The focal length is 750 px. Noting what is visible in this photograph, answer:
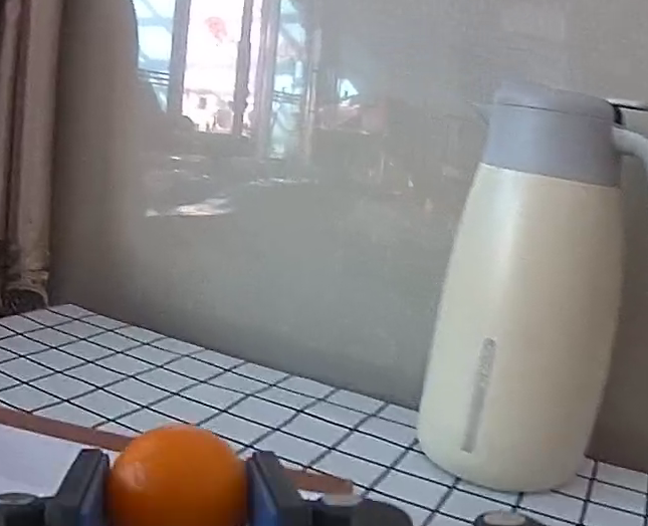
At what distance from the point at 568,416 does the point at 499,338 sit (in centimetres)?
7.8

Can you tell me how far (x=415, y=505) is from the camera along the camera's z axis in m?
0.482

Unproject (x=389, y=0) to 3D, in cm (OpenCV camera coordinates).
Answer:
(6.7, -24.2, 66.9)

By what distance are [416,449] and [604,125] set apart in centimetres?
28.0

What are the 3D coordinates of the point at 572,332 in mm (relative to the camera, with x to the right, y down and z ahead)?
(172, 46, 496)

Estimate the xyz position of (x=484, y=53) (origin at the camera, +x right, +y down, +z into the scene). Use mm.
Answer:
(146, -183, 638)

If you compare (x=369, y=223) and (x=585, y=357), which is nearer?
(x=585, y=357)

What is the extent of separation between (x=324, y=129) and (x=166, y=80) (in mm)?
196

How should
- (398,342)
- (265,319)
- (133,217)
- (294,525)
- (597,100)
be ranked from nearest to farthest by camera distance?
1. (294,525)
2. (597,100)
3. (398,342)
4. (265,319)
5. (133,217)

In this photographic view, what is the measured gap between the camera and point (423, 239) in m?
0.679

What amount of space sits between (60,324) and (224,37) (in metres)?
0.344

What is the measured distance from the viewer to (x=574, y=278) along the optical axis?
491 millimetres

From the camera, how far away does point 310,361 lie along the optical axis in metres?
0.737

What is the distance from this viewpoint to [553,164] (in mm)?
489

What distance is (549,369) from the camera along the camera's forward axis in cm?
49.7

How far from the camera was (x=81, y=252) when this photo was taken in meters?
0.855

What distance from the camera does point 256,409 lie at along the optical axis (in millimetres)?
605

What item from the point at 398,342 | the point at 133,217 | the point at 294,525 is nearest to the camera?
the point at 294,525

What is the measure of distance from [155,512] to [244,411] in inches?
19.09

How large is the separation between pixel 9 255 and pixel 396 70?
19.42 inches

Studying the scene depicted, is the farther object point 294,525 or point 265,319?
point 265,319

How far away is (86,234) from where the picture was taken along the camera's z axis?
851 mm
